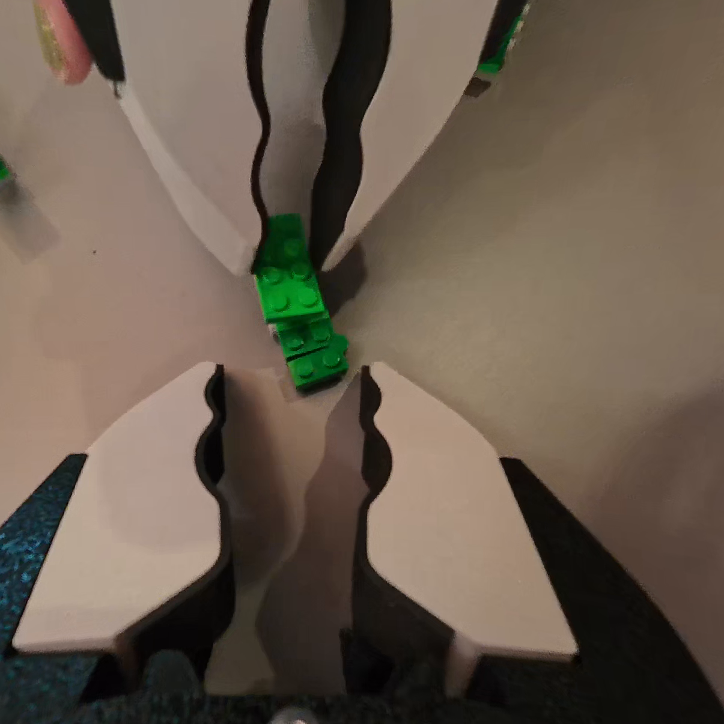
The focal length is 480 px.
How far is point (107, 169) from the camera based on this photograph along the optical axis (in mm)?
161

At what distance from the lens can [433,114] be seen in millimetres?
107

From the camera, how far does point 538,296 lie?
16.4 cm

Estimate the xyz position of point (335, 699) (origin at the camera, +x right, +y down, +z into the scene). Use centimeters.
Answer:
(-0.3, 3.7, 5.0)

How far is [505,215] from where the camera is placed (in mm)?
172

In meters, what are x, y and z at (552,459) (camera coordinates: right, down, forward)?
(0.053, 0.029, 0.149)

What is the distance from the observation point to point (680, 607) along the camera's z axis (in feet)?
0.46

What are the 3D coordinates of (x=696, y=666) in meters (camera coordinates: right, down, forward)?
(0.040, 0.038, 0.064)

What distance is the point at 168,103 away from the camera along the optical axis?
0.08 m

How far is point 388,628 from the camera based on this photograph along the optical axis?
70 millimetres

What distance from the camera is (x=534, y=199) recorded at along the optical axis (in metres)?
0.17

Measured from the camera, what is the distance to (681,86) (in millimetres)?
193
